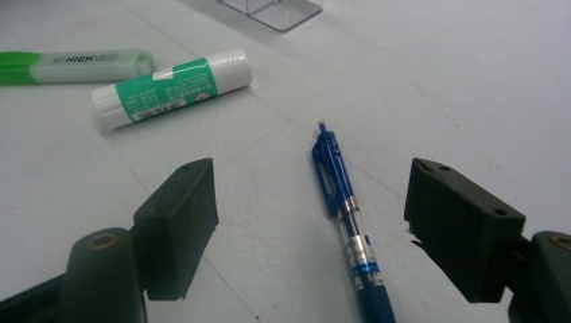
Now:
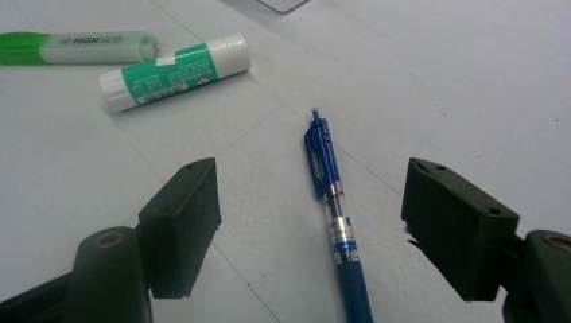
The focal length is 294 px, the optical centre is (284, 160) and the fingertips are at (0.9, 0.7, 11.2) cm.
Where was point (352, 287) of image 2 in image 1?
[377, 314]
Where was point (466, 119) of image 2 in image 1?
[479, 129]
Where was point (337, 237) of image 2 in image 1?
[356, 259]
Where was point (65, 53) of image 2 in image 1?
[56, 71]
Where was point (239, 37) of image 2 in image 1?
[240, 52]
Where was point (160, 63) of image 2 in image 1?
[157, 78]
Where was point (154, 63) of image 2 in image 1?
[150, 78]
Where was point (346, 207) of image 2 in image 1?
[363, 225]
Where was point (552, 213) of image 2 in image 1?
out of view
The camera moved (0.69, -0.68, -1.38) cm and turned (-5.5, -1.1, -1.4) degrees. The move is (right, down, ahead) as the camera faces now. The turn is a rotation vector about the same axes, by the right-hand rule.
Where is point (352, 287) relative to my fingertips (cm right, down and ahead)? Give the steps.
Match in image 1: (377, 314)
Lens distortion: small
Without the rotation = (377, 314) rotated by (5.5, 1.1, 1.4) degrees = (376, 283)
Parallax in x = 376 - 352 = 24 px
Pixels from centre = 376 - 284 = 92 px
Depth = (focal length * move right - pixels from centre * move ahead) / parallax = (294 * 0.69 - 92 * (-1.38)) / 24 = (202.86 - (-126.96)) / 24 = 329.82 / 24 = 13.7 cm
Right of the camera = (x - centre x) * depth / focal length = (352 - 284) * 13.7 / 294 = 3.2 cm
Down from the camera = (y - centre y) * depth / focal length = (287 - 160) * 13.7 / 294 = 5.9 cm
Offset = (right, down, depth) - fingertips = (3.2, 5.9, 13.7) - (0.9, 0.7, 11.2) = (2.3, 5.2, 2.5) cm
Is that point where the fingertips would close? no
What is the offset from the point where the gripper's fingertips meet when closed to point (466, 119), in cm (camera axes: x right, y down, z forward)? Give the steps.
Match in image 1: (479, 129)
Lens distortion: small
Without the rotation = (479, 129) rotated by (5.5, 1.1, 1.4) degrees = (491, 104)
Parallax in x = 491 - 466 = 25 px
Pixels from centre = 491 - 284 = 207 px
Depth = (focal length * move right - pixels from centre * move ahead) / parallax = (294 * 0.69 - 207 * (-1.38)) / 25 = (202.86 - (-285.66)) / 25 = 488.52 / 25 = 19.5 cm
Right of the camera = (x - centre x) * depth / focal length = (466 - 284) * 19.5 / 294 = 12.1 cm
Down from the camera = (y - centre y) * depth / focal length = (119 - 160) * 19.5 / 294 = -2.7 cm
Offset = (right, down, depth) - fingertips = (12.1, -2.7, 19.5) - (0.9, 0.7, 11.2) = (11.2, -3.4, 8.3) cm
Is that point where the fingertips would close? no
